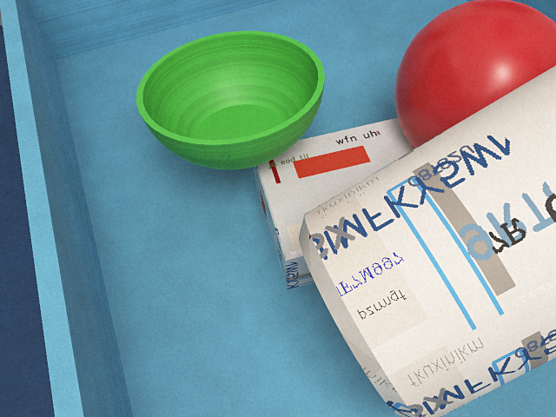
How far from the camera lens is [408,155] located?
0.19 metres

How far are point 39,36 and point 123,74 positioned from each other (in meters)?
0.05

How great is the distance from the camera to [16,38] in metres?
0.27

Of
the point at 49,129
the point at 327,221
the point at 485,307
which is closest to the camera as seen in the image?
the point at 485,307

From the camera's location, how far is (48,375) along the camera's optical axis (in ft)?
0.82

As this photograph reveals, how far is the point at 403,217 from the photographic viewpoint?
0.17m

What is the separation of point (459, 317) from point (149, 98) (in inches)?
7.06

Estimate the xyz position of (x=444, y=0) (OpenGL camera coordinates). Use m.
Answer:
(0.118, 0.148, -0.391)

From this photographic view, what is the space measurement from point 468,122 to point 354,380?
12.0 centimetres

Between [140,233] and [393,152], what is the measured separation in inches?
5.37

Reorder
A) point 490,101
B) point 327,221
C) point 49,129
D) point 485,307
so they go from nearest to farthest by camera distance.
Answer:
point 485,307 → point 327,221 → point 490,101 → point 49,129

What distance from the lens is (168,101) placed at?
0.923 ft

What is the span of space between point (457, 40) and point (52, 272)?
7.23 inches

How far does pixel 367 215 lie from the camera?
0.17 meters

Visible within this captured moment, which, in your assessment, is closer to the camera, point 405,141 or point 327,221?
point 327,221

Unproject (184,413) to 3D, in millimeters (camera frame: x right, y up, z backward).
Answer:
(-40, -87, -233)

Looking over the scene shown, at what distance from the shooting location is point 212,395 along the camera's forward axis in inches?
9.31

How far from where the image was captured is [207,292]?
26.5 cm

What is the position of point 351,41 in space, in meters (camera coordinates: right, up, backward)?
(0.049, 0.113, -0.370)

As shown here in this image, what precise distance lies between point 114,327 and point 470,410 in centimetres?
16.2

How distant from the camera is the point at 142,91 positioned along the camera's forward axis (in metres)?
0.26

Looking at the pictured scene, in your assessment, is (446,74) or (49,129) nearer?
(446,74)

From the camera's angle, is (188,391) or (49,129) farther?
(49,129)
